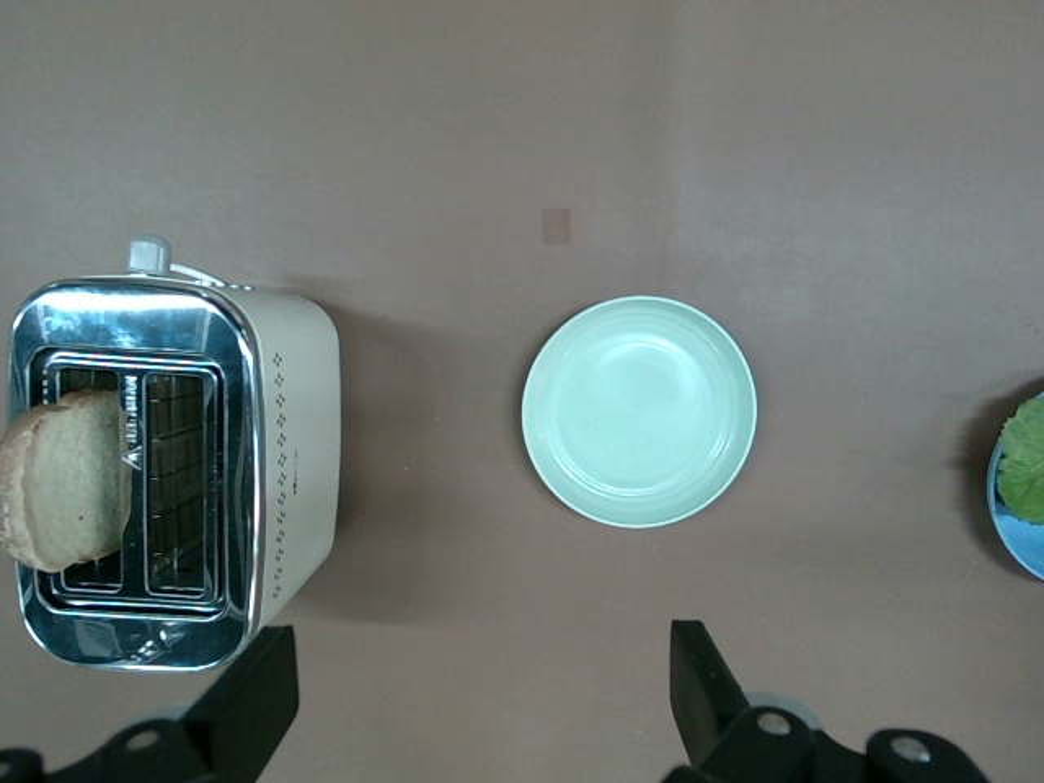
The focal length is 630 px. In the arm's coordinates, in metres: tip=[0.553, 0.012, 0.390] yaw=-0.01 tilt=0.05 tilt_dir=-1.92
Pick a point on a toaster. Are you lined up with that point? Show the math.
Toaster: at (222, 371)
Where the gripper would land: (522, 414)
Error right in the image ≈ -0.174 m
Error up in the image ≈ 0.053 m
Image right, in the arm's axes = (cos(yaw), sin(yaw)) = (cos(-0.01), sin(-0.01)) = (1.000, -0.010)
Image up, in the arm's axes = (-sin(yaw), cos(yaw)) = (0.010, 1.000)
Move = error right × image right + error up × image up = -0.174 × (1.000, -0.010) + 0.053 × (0.010, 1.000) = (-0.173, 0.055) m
Goal = tip + move = (0.553, 0.012) + (-0.173, 0.055) = (0.380, 0.067) m
Distance to move = √((-0.173)² + 0.055²) = 0.182 m
Lined up (within 0.02 m)? 0.182 ≥ 0.02, so no
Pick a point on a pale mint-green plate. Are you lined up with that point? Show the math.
Pale mint-green plate: at (640, 400)
Where the gripper would land: (522, 414)
Error right in the image ≈ 0.102 m
Error up in the image ≈ 0.007 m
Image right, in the arm's axes = (cos(yaw), sin(yaw)) = (cos(-0.01), sin(-0.01)) = (1.000, -0.010)
Image up, in the arm's axes = (-sin(yaw), cos(yaw)) = (0.010, 1.000)
Move = error right × image right + error up × image up = 0.102 × (1.000, -0.010) + 0.007 × (0.010, 1.000) = (0.102, 0.006) m
Goal = tip + move = (0.553, 0.012) + (0.102, 0.006) = (0.655, 0.018) m
Distance to move = √(0.102² + 0.006²) = 0.102 m
Lined up (within 0.02 m)? 0.102 ≥ 0.02, so no
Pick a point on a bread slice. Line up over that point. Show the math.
Bread slice: at (62, 468)
Where the gripper would land: (522, 414)
Error right in the image ≈ -0.261 m
Error up in the image ≈ -0.001 m
Image right, in the arm's axes = (cos(yaw), sin(yaw)) = (cos(-0.01), sin(-0.01)) = (1.000, -0.010)
Image up, in the arm's axes = (-sin(yaw), cos(yaw)) = (0.010, 1.000)
Move = error right × image right + error up × image up = -0.261 × (1.000, -0.010) + (-0.001) × (0.010, 1.000) = (-0.261, 0.002) m
Goal = tip + move = (0.553, 0.012) + (-0.261, 0.002) = (0.292, 0.014) m
Distance to move = √((-0.261)² + 0.002²) = 0.261 m
Already lined up (within 0.02 m)? 0.261 ≥ 0.02, so no
